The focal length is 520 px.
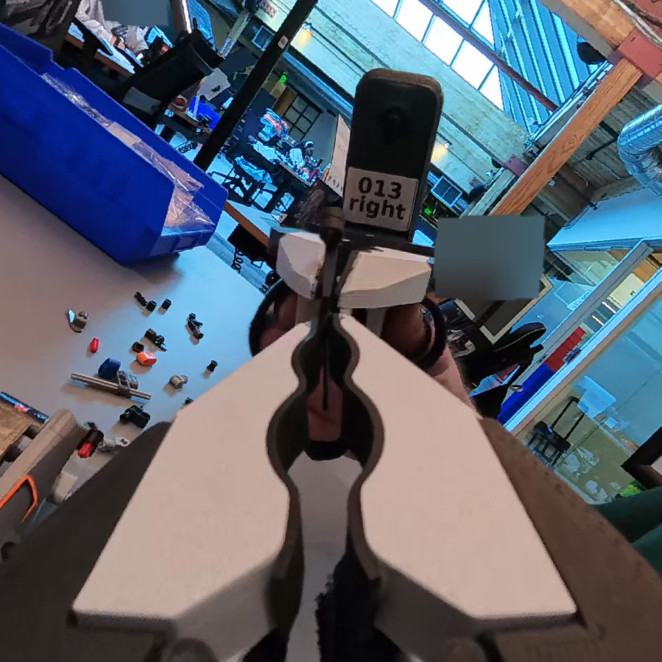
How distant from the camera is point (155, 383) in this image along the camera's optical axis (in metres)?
0.387

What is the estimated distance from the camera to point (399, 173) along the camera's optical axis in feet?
0.946

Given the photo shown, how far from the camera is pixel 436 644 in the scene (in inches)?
2.50

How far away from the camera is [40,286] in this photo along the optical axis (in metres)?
0.394

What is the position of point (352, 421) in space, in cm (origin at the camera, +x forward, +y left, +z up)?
(10.3, -0.4, -1.9)

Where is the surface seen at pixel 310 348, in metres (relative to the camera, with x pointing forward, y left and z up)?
(0.120, 0.005, -0.005)

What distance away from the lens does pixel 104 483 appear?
0.079 meters

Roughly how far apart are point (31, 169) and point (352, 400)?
0.532 metres

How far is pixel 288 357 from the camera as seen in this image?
113 mm

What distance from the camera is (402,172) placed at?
287mm

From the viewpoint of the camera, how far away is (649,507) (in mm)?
356

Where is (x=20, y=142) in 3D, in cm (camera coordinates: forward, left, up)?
(50.7, 29.6, 17.5)

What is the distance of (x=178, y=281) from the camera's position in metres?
0.610
